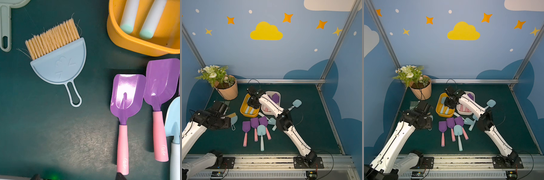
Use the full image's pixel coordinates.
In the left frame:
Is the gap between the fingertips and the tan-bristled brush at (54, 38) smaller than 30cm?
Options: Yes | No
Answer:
Yes
